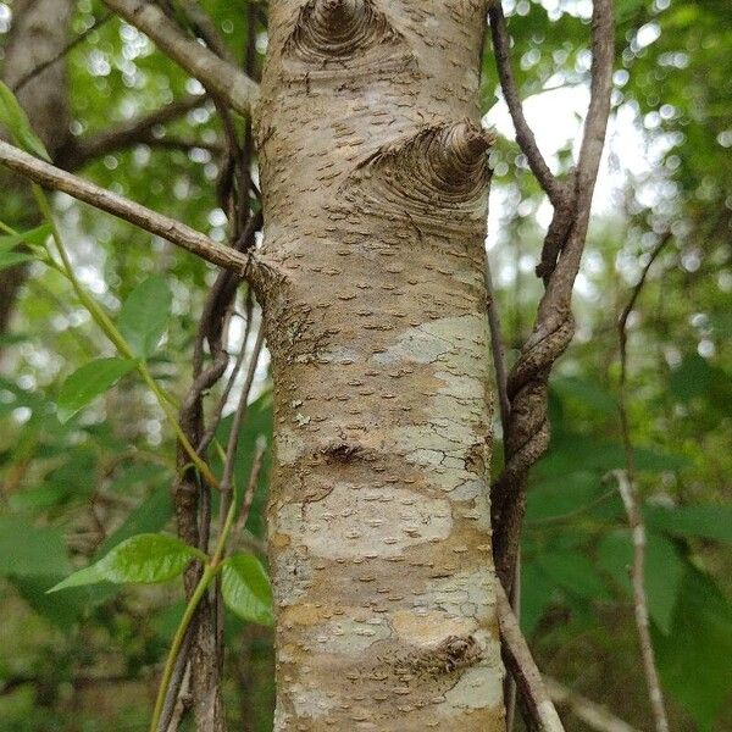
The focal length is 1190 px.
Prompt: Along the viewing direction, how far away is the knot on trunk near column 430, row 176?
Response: The camera's distance to the knot on trunk near column 430, row 176 comes out to 462 millimeters.

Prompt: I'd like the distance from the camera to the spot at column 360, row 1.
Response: From the lens, the spot at column 360, row 1 is about 477 millimeters away.

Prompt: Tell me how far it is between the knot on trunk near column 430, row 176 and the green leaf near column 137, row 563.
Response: The segment joining the knot on trunk near column 430, row 176 and the green leaf near column 137, row 563 has a length of 195 millimeters.

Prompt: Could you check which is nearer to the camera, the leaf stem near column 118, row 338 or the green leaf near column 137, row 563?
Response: Weighing the leaf stem near column 118, row 338 against the green leaf near column 137, row 563 for camera distance, the nearer is the green leaf.

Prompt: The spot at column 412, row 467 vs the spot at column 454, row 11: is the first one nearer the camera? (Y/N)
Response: Y.

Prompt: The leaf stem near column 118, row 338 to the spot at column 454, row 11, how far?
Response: The Euclidean distance from the leaf stem near column 118, row 338 to the spot at column 454, row 11 measures 215 millimeters.

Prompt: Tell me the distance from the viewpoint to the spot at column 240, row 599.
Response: The spot at column 240, row 599 appears at a camera distance of 509 millimeters.

